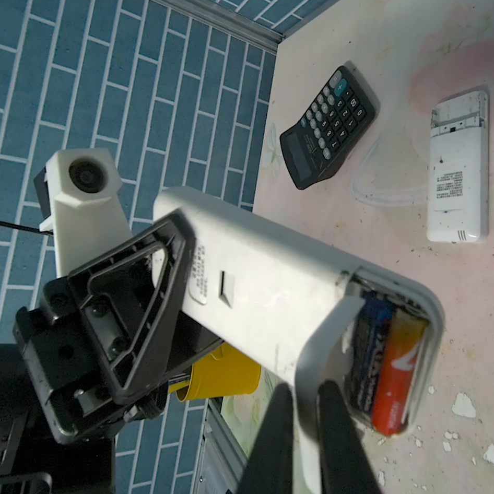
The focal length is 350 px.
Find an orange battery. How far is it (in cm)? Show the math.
Position in the image: (395, 368)
Edges: (383, 434), (411, 315)
Size in the image = √((411 - 383)² + (434 - 315)²) = 122 px
Real size ≈ 4.0 cm
Distance from the camera = focal length · real size / size in the image = 350 · 4.0 / 122 = 11.5 cm
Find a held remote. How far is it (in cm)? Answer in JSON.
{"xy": [267, 282], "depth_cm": 12.0}
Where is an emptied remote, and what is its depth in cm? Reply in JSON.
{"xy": [458, 173], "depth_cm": 31.6}
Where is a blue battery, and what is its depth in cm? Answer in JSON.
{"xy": [368, 346], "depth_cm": 11.6}
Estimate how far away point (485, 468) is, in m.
0.274
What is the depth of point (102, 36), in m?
0.619
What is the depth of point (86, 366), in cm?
15.8
